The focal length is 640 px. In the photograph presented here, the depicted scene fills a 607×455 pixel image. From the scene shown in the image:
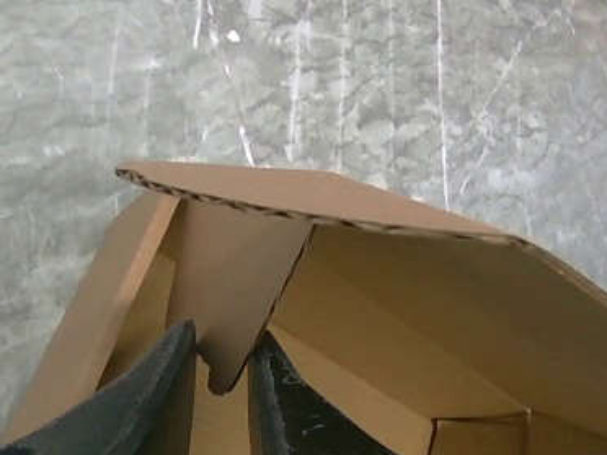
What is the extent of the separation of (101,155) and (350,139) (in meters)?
0.131

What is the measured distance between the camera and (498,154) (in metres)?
0.398

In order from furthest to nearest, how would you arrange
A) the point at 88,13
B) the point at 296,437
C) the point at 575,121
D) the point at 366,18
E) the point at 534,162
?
the point at 575,121 > the point at 534,162 > the point at 366,18 > the point at 88,13 > the point at 296,437

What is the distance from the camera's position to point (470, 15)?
1.376 ft

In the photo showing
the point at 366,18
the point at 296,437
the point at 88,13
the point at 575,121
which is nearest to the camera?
the point at 296,437

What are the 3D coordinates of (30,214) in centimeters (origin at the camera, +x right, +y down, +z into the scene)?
(-9.2, -0.4, 20.8)

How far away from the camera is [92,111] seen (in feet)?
0.763

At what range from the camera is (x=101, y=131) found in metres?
0.233

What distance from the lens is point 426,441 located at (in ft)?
0.951

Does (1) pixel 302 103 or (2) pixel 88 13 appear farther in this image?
(1) pixel 302 103

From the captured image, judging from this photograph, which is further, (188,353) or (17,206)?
(17,206)

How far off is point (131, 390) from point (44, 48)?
0.171 meters

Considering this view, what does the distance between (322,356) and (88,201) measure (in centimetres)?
11.2

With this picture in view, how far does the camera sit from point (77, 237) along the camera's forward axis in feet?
0.710

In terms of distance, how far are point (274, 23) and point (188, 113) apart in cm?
7.5

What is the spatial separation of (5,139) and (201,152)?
0.254ft

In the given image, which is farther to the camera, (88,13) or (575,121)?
(575,121)

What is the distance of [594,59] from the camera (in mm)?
521

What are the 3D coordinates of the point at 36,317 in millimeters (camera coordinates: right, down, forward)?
(-87, 29, 200)

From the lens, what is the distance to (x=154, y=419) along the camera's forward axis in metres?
0.092

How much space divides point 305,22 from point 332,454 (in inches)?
10.82

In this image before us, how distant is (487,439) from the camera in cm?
27.1

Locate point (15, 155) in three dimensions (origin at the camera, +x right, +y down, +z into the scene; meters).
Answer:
(-0.098, -0.024, 0.210)
